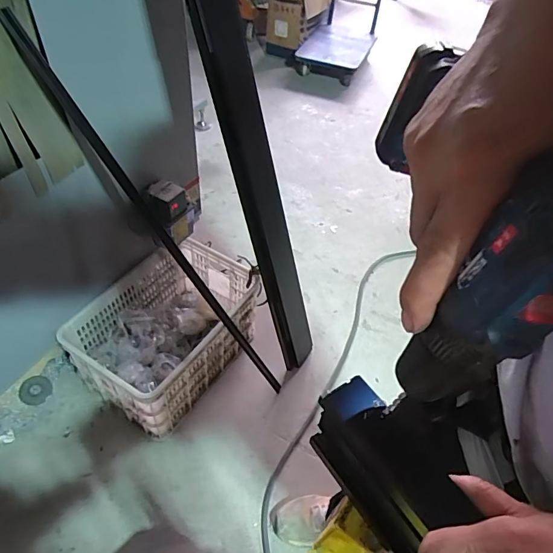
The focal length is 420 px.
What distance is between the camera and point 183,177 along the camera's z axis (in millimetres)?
1533

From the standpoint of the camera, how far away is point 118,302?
133.3 centimetres

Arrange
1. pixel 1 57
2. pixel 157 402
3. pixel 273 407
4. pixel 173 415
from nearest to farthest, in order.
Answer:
pixel 1 57
pixel 157 402
pixel 173 415
pixel 273 407

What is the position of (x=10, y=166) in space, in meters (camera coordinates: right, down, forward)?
(-0.552, -0.228, 0.881)

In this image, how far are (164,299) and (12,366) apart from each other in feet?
1.694

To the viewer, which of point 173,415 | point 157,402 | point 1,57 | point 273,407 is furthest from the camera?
point 273,407

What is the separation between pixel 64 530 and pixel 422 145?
4.304ft

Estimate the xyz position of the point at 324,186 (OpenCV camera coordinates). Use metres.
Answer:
(0.249, -0.468, 2.197)

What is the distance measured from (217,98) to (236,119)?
0.292 ft

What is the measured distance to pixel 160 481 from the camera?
1178 mm

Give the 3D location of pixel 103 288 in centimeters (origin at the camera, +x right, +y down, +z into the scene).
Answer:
(-51.9, 3.7, 127.2)

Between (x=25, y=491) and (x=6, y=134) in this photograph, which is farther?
(x=25, y=491)

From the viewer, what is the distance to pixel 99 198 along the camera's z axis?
3.663ft

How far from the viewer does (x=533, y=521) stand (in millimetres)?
231

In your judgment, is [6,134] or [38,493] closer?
[6,134]

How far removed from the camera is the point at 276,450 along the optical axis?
1267 millimetres

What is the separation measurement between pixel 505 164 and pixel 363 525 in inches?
11.67

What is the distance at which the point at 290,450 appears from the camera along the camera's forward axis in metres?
1.263

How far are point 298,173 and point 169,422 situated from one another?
146.6 cm

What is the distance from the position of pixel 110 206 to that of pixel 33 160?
0.844 ft

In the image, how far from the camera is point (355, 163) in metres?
2.318

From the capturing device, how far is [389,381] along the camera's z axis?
144.0 cm
